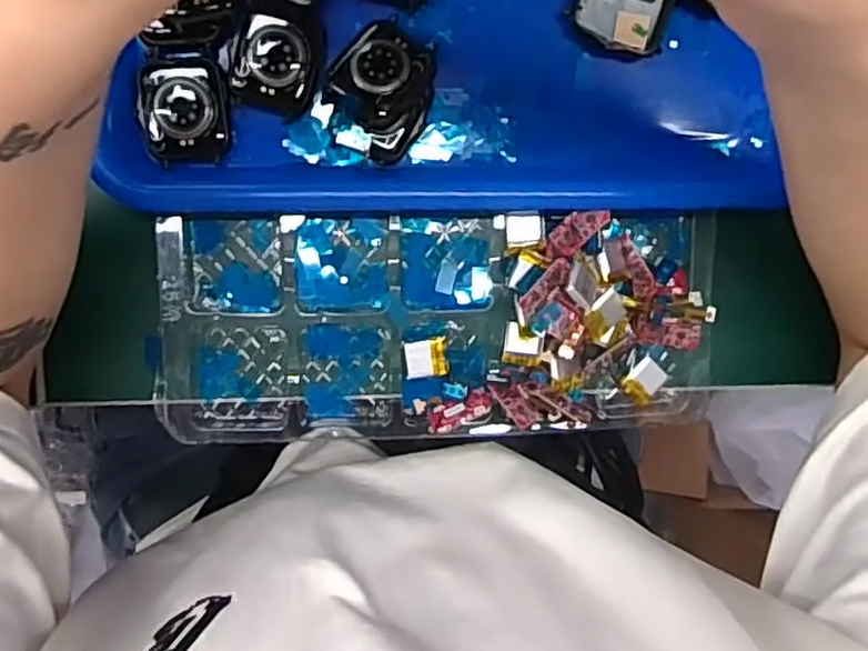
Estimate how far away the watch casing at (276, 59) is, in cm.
31.0
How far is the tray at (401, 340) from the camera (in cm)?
34.3
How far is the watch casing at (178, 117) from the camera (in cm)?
31.1
